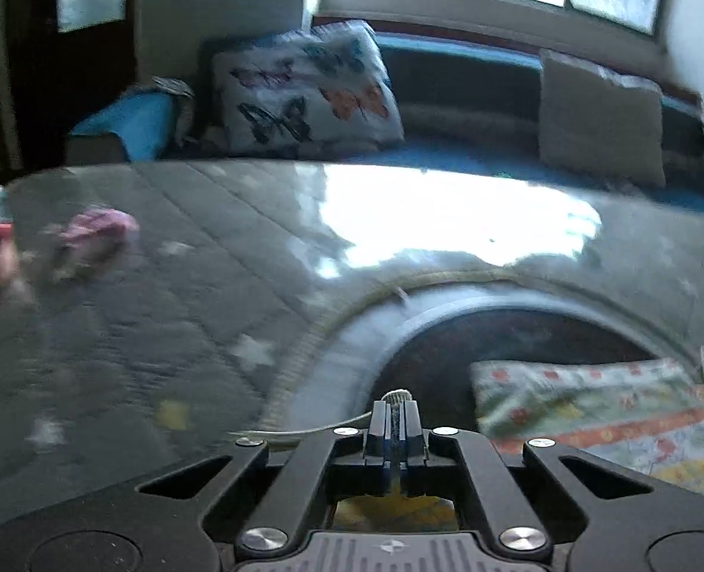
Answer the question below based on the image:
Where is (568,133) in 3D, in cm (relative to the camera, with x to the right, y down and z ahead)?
(86.4, -63.3, 156.4)

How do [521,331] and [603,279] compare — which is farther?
[603,279]

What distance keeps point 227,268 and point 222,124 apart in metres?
1.276

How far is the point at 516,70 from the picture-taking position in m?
1.558

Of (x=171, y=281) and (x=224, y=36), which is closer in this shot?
(x=171, y=281)

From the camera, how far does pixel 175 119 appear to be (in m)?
1.415

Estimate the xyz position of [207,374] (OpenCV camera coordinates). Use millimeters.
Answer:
(-83, 49, 241)

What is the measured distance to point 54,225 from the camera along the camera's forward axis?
0.372m

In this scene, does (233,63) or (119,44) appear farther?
(119,44)

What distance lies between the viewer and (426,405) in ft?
0.771

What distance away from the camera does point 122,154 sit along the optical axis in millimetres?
1129

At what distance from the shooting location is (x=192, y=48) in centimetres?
166.0

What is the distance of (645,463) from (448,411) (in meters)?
0.122

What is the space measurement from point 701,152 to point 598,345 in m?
2.103

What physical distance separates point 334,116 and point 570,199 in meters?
1.104

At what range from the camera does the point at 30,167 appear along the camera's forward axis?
2.047 m

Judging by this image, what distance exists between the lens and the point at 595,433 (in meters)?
0.214

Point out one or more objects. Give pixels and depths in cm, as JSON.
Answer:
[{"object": "quilted grey star-patterned table cover", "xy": [151, 315], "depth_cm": 27.7}, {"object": "butterfly-print cushion", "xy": [306, 87], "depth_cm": 140.9}, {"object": "plain grey cushion", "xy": [599, 118], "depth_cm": 151.5}]
